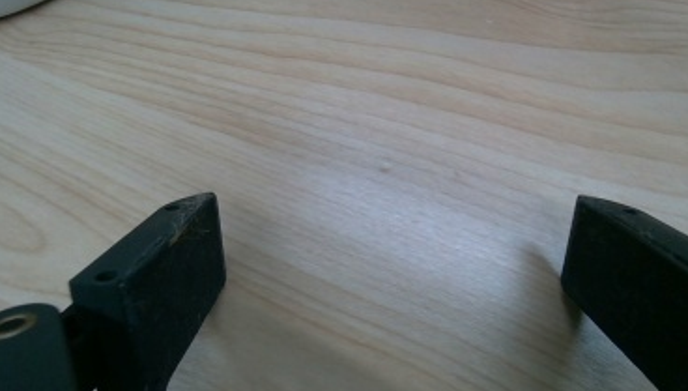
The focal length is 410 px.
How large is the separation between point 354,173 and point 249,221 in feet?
0.102

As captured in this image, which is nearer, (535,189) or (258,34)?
(535,189)

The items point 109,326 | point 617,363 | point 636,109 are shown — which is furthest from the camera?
point 636,109

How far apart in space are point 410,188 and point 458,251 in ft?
0.070

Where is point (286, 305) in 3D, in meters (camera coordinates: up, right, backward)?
(-0.027, -0.014, -0.098)

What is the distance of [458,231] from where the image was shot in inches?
4.13

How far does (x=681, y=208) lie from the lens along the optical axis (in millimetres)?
106

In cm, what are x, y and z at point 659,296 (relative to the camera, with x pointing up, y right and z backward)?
(-1.7, 5.3, -6.6)

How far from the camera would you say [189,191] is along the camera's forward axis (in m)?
0.112

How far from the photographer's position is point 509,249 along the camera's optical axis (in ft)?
0.336

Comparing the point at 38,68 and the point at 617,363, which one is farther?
the point at 38,68

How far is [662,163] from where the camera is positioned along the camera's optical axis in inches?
4.41

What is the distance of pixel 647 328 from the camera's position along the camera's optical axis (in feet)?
0.224

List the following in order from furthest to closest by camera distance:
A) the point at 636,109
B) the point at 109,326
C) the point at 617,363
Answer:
the point at 636,109
the point at 617,363
the point at 109,326

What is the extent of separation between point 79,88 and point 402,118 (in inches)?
3.97

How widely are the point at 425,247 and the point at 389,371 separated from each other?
0.102 feet

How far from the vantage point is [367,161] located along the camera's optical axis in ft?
0.376

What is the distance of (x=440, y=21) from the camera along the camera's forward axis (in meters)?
0.138

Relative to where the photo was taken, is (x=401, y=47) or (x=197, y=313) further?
(x=401, y=47)

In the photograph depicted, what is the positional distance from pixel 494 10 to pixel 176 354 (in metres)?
0.141

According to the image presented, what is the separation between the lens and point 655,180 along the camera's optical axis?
0.360 feet

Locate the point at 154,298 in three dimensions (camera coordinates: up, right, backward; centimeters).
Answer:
(-1.6, -3.0, -6.4)
